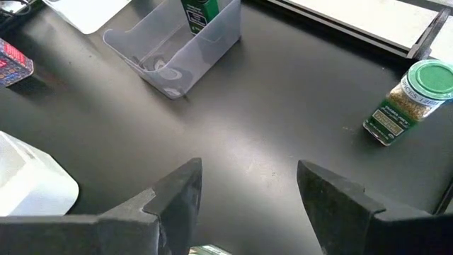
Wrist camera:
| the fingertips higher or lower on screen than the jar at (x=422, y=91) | lower |
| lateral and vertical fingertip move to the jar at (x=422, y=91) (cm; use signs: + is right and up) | (+16.3, +1.5) |
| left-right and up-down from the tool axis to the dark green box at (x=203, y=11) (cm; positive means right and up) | (-5.3, +10.2) |
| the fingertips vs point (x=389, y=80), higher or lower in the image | lower |
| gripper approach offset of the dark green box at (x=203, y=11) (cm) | 30.4 |
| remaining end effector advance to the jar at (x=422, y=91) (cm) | 10.9 |
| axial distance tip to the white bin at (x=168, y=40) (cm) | 37.4 |
